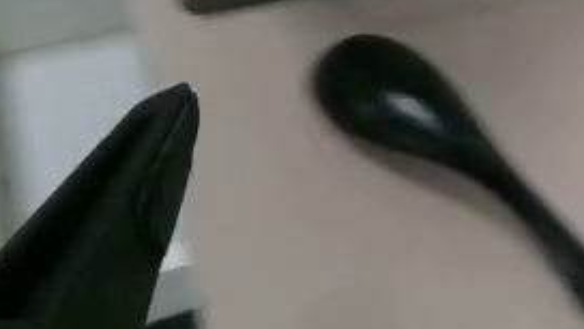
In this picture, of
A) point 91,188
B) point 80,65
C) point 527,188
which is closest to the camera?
point 91,188

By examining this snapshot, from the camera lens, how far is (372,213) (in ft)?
0.74

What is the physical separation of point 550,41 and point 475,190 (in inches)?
2.55

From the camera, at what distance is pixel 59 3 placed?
0.73 m

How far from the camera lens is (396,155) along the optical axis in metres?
0.23

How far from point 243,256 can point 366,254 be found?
0.124 ft

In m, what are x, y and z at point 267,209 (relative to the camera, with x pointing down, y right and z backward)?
(0.014, -0.007, -0.230)

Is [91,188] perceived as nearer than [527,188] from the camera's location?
Yes

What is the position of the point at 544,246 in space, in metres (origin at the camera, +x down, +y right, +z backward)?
(0.026, 0.079, -0.212)

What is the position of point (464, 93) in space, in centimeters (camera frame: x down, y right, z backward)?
(-2.4, 6.0, -23.8)

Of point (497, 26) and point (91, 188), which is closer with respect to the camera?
point (91, 188)

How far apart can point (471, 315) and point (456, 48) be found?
93 mm

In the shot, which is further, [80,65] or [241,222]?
[80,65]

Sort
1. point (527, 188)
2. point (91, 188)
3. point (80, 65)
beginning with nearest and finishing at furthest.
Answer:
point (91, 188), point (527, 188), point (80, 65)

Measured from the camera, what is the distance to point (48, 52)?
723mm

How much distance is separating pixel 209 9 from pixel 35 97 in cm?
50.2

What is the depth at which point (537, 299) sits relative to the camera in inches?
8.41

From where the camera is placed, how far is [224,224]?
0.753ft

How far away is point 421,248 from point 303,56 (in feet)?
0.26

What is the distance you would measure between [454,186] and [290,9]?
0.09 meters

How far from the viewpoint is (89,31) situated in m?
0.73

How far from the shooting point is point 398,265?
0.724ft

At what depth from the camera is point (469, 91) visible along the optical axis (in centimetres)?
23.8
